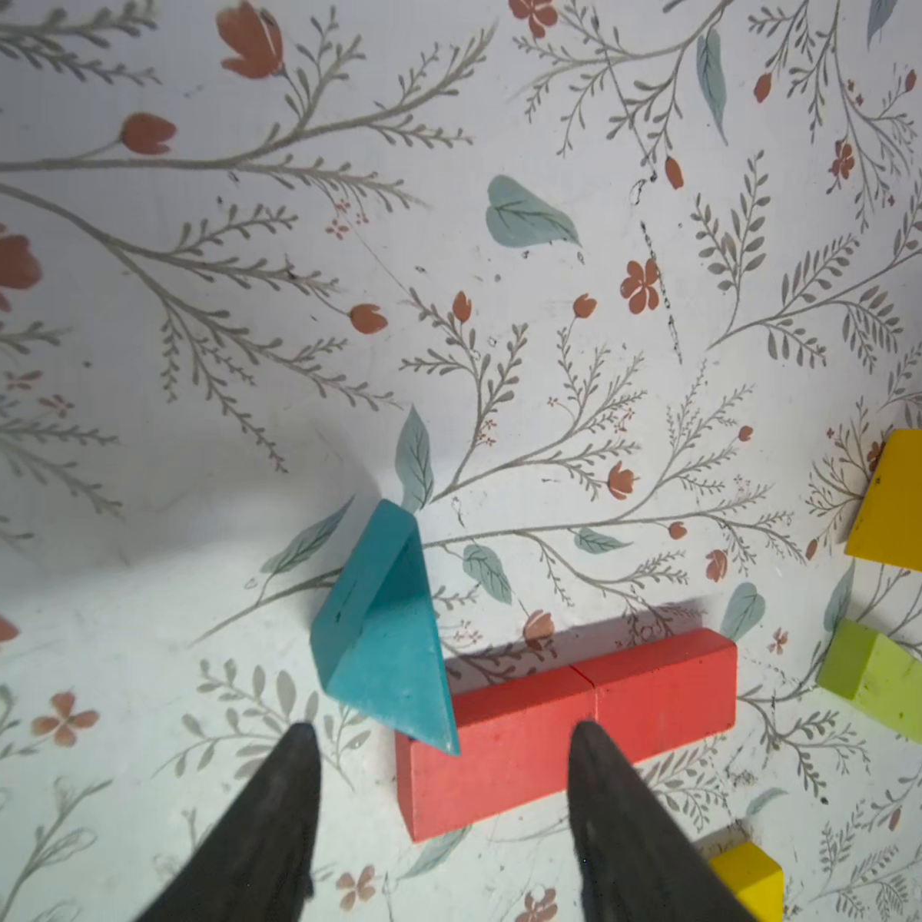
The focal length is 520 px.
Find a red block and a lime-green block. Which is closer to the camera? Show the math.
Red block: pixel (668, 683), depth ≈ 16.7 cm
Lime-green block: pixel (873, 674), depth ≈ 20.7 cm
Depths: 16.7 < 20.7
Answer: red block
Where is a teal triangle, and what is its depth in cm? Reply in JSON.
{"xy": [376, 641], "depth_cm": 11.5}
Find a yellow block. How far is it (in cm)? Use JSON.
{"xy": [920, 520], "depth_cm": 19.6}
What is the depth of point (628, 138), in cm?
15.9
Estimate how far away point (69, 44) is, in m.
0.108
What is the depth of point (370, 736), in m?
0.147
